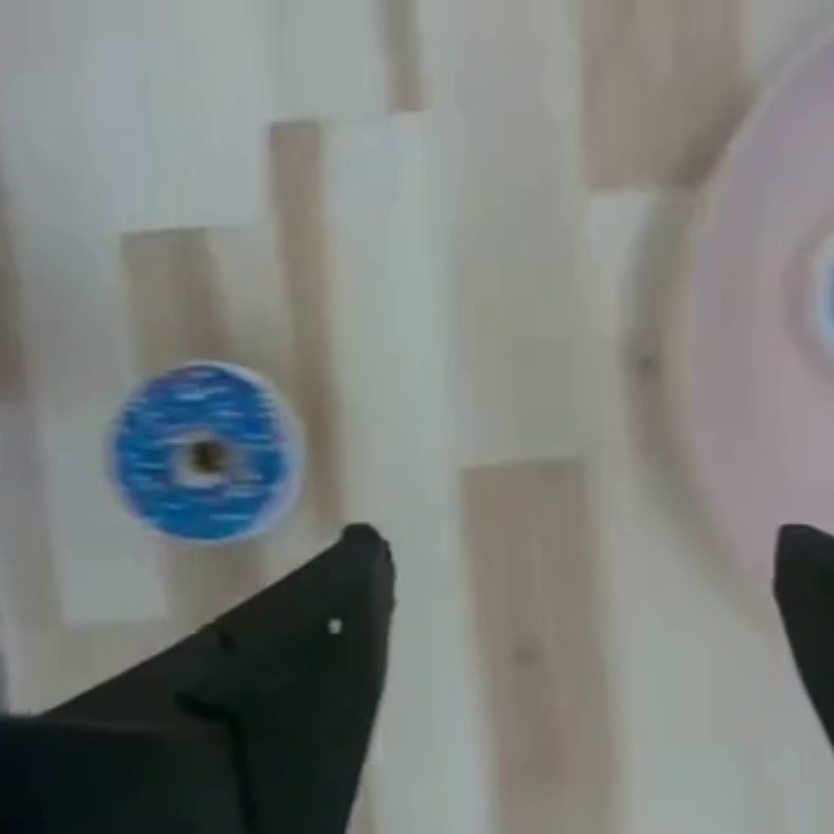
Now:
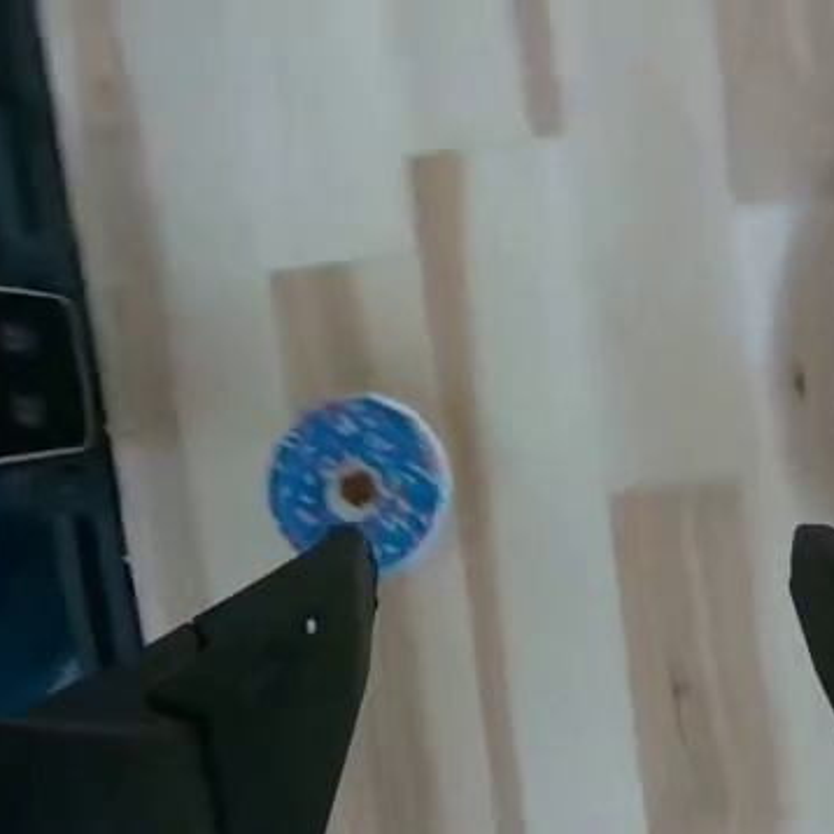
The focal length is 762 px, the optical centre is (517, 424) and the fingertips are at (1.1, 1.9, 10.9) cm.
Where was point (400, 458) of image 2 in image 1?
[248, 427]
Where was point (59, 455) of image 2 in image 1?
out of view
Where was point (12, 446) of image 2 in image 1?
out of view
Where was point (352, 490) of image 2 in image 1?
[201, 457]
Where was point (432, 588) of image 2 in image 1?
[277, 557]
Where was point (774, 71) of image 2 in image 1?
[631, 67]
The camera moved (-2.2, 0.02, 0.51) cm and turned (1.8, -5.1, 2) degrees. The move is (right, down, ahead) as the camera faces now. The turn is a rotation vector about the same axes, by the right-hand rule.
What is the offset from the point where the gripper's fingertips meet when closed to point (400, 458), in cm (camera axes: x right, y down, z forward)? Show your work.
Match in image 1: (248, 427)
Lens distortion: small
With the camera's turn undone = (248, 427) rotated by (-1.8, 5.1, -2) degrees = (323, 459)
Parallax in x = 323 − 400 = -77 px
Pixels from centre = 323 − 517 = -194 px
Depth = (focal length × move right − pixels from centre × move ahead) / parallax = (762 × (-2.2) − (-194) × 0.51) / (-77) = (-1676.4 − (-98.94)) / (-77) = -1577.46 / (-77) = 20.5 cm
Right of the camera = (x − centre x) × depth / focal length = (400 − 517) × 20.5 / 762 = -3.1 cm
Down from the camera = (y − centre y) × depth / focal length = (458 − 424) × 20.5 / 762 = 0.9 cm
Offset = (right, down, depth) − fingertips = (-3.1, 0.9, 20.5) − (1.1, 1.9, 10.9) = (-4.2, -1.0, 9.6) cm
Is that point where the fingertips would close? no
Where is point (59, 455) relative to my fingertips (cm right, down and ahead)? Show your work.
Match in image 1: out of view, so can't triangulate
Depth ≈ 19.4 cm
Right of the camera = (x − centre x) × depth / focal length = (59 − 517) × 19.4 / 762 = -11.7 cm
Down from the camera = (y − centre y) × depth / focal length = (455 − 424) × 19.4 / 762 = 0.8 cm
Offset = (right, down, depth) − fingertips = (-11.7, 0.8, 19.4) − (1.1, 1.9, 10.9) = (-12.8, -1.1, 8.5) cm
Is that point where the fingertips would close? no
